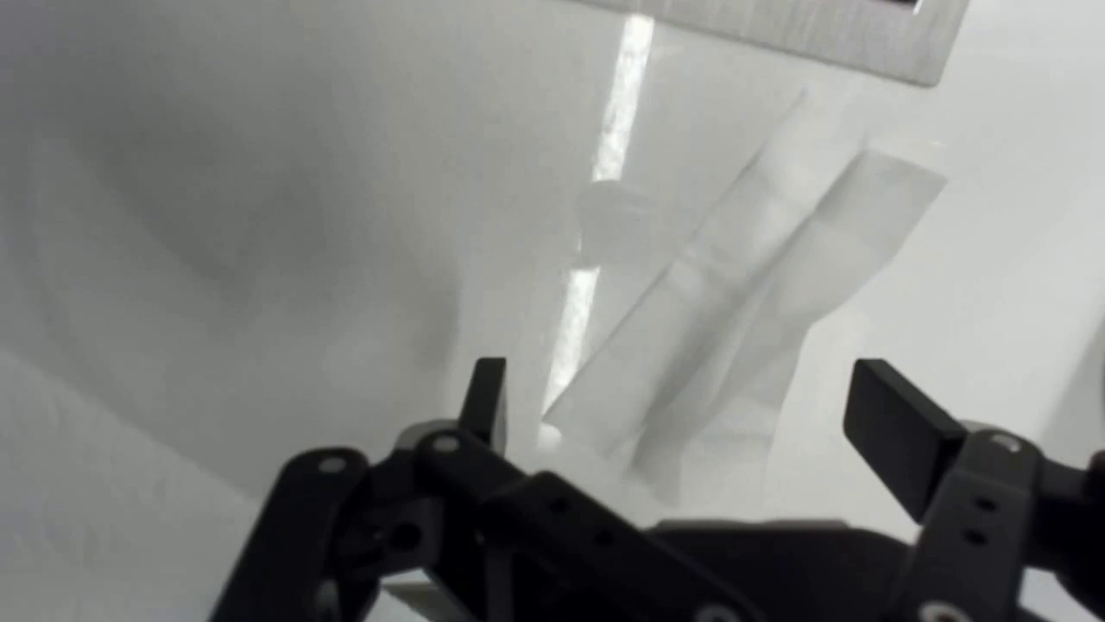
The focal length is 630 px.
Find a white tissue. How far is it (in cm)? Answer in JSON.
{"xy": [767, 251], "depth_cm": 19.2}
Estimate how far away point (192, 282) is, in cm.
15.6
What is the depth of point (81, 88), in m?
0.135
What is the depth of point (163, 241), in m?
0.151
